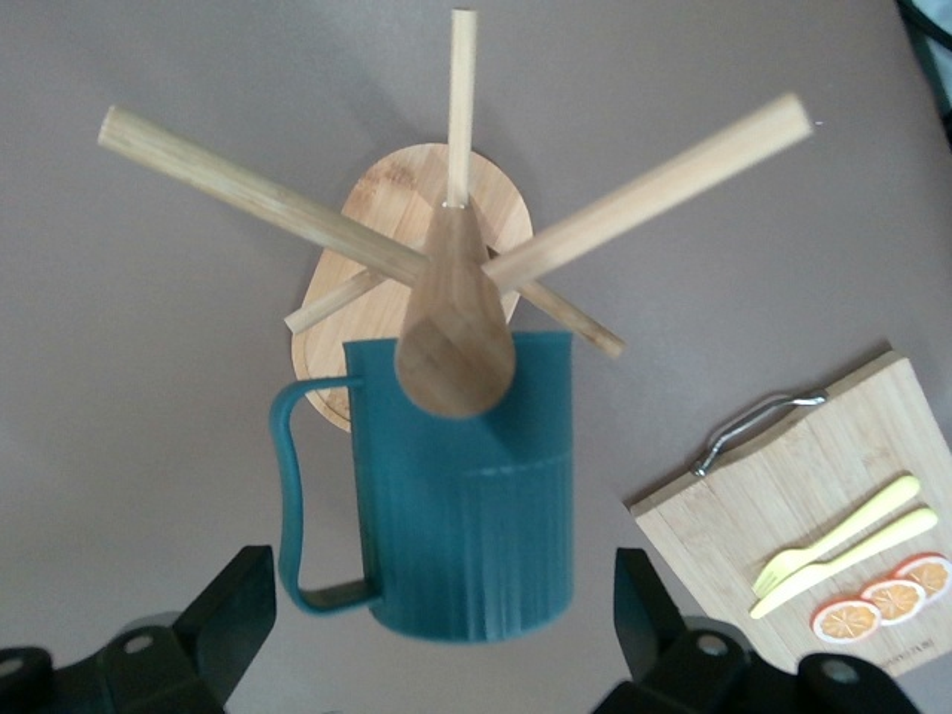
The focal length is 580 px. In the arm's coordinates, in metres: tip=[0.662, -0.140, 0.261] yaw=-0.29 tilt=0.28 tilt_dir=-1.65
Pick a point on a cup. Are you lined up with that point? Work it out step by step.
Cup: pixel (467, 505)
Going straight down, the gripper lands at: (444, 573)
Gap right in the picture ≈ 0.008 m
Gap up in the picture ≈ 0.020 m
Picture right, in the arm's axes = (cos(yaw), sin(yaw)) = (cos(-0.29), sin(-0.29)) = (0.958, -0.286)
Picture up, in the arm's axes = (-sin(yaw), cos(yaw)) = (0.286, 0.958)
Move = gap right × picture right + gap up × picture up = 0.008 × (0.958, -0.286) + 0.020 × (0.286, 0.958) = (0.013, 0.017) m
Target = tip + move = (0.662, -0.140) + (0.013, 0.017) = (0.675, -0.123) m
Length of the move = √(0.013² + 0.017²) = 0.021 m
Lined up (within 0.02 m)? 0.021 ≥ 0.02, so no
